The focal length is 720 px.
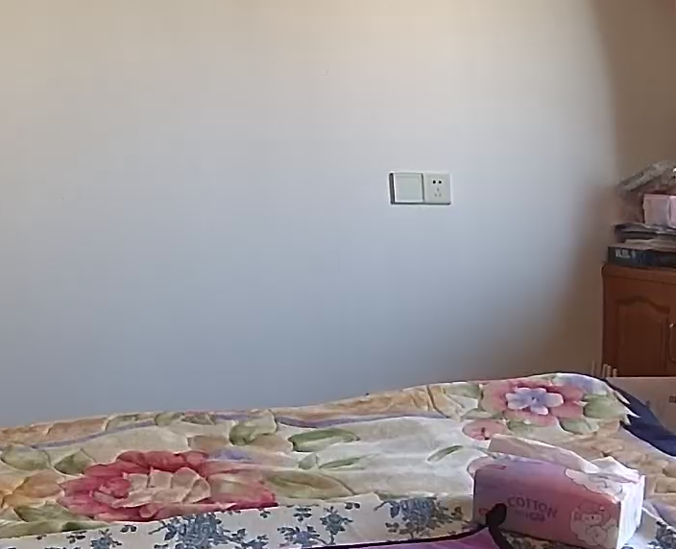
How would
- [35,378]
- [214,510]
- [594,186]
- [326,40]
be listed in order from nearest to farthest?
[214,510] → [35,378] → [326,40] → [594,186]

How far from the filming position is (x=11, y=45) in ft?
5.59

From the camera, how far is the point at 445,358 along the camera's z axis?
199.3cm

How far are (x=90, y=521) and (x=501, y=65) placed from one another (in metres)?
1.76

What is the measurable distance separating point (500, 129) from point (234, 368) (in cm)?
102.1

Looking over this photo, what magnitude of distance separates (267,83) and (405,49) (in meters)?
0.40

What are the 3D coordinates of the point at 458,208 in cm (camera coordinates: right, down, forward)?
(33.9, -19.1, 198.9)

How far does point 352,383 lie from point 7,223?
1014 mm

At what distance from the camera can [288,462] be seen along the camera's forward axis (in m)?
0.94

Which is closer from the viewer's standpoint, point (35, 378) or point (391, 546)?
point (391, 546)

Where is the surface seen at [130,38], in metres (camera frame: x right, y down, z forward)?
(-0.509, -0.646, 1.779)

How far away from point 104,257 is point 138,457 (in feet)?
3.15

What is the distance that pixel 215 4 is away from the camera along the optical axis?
182.8cm

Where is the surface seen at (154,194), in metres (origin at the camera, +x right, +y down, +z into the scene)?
(-0.462, -0.215, 1.804)

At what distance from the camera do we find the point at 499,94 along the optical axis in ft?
6.59

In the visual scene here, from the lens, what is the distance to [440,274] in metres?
1.98

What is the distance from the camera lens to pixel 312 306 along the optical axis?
6.252 feet

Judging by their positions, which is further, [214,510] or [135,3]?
[135,3]

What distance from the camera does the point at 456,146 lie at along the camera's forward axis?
1983mm

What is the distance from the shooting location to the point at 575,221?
6.790 feet

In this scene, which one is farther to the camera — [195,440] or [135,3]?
[135,3]

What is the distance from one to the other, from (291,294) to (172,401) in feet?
1.40

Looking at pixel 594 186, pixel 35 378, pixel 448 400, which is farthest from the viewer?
pixel 594 186
